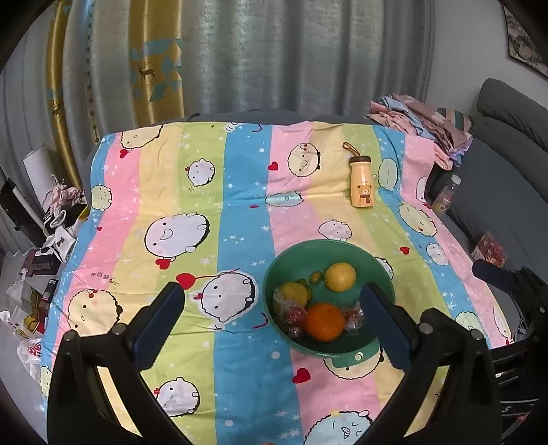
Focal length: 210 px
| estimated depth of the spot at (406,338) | 6.0cm. |
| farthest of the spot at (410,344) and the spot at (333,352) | The spot at (333,352). |
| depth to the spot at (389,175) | 61.0cm. |
